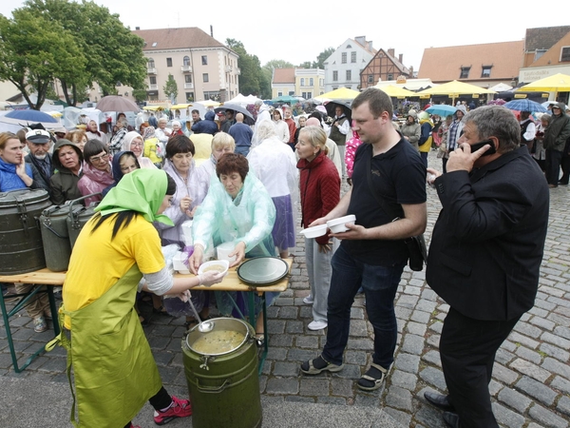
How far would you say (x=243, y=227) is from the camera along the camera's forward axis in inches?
132

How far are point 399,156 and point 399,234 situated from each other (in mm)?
492

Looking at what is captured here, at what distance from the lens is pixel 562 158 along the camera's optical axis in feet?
30.6

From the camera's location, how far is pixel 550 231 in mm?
6377

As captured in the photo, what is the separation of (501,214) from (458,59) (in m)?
53.6

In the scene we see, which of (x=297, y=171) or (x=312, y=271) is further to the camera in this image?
(x=297, y=171)

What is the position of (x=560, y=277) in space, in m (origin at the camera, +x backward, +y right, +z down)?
(-4.67, 3.51, 0.80)

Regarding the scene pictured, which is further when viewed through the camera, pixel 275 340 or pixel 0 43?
pixel 0 43

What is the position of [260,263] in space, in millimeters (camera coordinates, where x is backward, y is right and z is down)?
(-3097, -205, 421)

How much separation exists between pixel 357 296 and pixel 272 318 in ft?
3.59

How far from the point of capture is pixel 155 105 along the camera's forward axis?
33.2m

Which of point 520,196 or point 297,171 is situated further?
point 297,171

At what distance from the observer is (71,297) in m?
2.02

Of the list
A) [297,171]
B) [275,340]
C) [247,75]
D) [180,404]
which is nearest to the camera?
[180,404]

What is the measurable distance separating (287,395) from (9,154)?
13.2ft

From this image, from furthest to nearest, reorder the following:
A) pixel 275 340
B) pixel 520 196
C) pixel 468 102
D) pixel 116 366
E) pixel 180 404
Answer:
pixel 468 102
pixel 275 340
pixel 180 404
pixel 116 366
pixel 520 196

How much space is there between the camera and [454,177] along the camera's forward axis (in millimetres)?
1939

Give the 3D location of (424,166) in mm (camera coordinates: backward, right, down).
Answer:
(-2367, 898, -303)

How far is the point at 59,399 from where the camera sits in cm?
292

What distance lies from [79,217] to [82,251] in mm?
1149

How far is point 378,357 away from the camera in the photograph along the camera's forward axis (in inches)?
113

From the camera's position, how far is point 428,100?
131 ft

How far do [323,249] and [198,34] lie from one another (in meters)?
69.9
